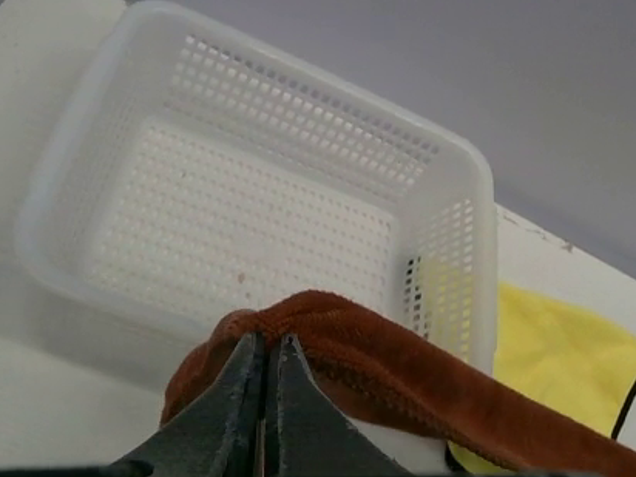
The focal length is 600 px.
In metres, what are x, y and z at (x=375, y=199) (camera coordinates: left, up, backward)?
(-0.058, 0.039, -0.610)

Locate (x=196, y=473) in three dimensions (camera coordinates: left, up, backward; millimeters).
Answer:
(14, -27, -69)

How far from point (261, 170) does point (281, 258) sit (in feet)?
0.301

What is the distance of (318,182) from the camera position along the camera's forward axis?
0.595 m

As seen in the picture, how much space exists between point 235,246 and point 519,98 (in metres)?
0.316

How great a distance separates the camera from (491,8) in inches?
20.76

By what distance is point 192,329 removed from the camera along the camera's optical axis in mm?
371

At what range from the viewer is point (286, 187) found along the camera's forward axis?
58.0cm

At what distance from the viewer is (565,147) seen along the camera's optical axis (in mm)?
636

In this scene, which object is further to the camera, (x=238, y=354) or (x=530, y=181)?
(x=530, y=181)

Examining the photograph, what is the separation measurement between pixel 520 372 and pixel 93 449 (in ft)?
1.330

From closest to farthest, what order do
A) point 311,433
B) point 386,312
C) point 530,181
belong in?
point 311,433
point 386,312
point 530,181

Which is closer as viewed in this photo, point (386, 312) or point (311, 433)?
point (311, 433)

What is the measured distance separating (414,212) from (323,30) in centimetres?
19.9

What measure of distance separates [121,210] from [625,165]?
0.512 metres

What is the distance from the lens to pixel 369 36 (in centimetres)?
57.9

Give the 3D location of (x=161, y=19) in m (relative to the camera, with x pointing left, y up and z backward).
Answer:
(0.124, 0.174, -0.474)

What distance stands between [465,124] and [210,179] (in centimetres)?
27.8

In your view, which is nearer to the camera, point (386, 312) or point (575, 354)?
point (386, 312)

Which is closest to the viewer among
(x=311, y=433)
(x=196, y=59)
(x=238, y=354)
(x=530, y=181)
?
(x=311, y=433)

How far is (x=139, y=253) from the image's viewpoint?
48.8 centimetres

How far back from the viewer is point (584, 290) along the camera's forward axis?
27.62 inches

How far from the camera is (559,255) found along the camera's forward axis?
710mm
